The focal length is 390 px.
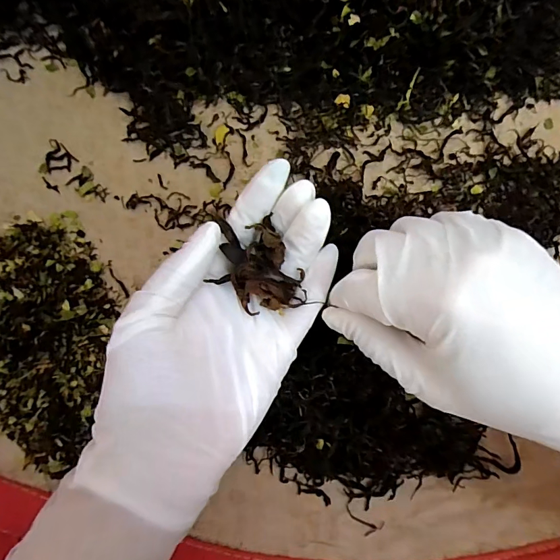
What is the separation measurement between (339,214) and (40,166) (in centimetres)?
22.2

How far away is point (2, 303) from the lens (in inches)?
10.19

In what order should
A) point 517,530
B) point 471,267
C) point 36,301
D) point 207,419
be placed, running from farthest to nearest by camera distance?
point 36,301 > point 517,530 > point 207,419 > point 471,267

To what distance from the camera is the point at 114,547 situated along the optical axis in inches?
6.39

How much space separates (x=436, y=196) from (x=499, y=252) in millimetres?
122

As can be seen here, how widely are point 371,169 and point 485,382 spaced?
16.5 cm

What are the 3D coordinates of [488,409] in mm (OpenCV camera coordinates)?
(81, 50, 153)

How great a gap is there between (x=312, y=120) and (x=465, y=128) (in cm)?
10.4

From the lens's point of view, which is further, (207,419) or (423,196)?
(423,196)

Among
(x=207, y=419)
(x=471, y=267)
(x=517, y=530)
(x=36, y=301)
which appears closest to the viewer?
(x=471, y=267)

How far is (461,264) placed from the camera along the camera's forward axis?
14.9 cm

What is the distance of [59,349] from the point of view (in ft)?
0.865

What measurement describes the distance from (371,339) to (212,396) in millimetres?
76

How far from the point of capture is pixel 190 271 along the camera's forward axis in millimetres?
182

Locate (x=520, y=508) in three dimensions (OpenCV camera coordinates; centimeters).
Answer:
(14.4, 13.6, 23.6)

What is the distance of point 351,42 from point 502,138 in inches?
4.69

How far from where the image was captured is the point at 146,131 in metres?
0.287

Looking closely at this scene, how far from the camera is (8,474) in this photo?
245mm

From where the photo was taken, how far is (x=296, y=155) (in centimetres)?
27.2

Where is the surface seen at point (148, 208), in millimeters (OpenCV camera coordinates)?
(-96, -52, 287)

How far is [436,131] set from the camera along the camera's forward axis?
0.267 m

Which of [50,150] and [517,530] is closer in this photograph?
[517,530]

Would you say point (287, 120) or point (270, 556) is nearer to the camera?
point (270, 556)
